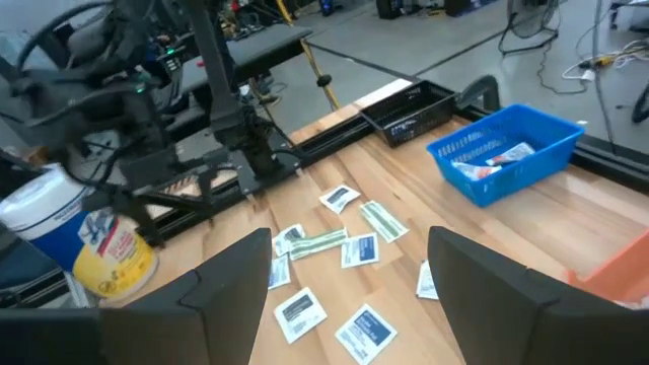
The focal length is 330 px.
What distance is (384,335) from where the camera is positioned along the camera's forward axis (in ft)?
1.105

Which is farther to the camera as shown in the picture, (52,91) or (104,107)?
(104,107)

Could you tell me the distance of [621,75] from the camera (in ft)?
6.187

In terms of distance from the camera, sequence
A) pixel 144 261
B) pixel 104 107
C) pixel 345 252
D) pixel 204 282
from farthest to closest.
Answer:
pixel 144 261, pixel 345 252, pixel 104 107, pixel 204 282

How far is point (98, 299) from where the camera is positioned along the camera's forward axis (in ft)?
1.812

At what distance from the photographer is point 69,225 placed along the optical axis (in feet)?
1.492

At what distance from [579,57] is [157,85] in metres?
2.748

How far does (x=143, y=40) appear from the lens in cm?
38.0

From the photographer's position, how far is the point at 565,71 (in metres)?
2.123

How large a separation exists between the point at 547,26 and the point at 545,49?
0.350 m

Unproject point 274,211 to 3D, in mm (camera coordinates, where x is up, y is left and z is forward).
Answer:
(-48, 84, 581)

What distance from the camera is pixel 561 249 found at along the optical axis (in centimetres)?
34.0

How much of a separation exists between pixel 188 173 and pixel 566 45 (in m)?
2.959

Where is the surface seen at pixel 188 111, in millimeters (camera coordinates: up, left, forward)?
(242, 439, 1076)

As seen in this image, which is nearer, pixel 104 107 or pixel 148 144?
pixel 104 107

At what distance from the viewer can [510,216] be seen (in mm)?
395

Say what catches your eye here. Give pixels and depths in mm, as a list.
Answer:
- large white roll (75, 238): 464 mm

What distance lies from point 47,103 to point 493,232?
1.619ft
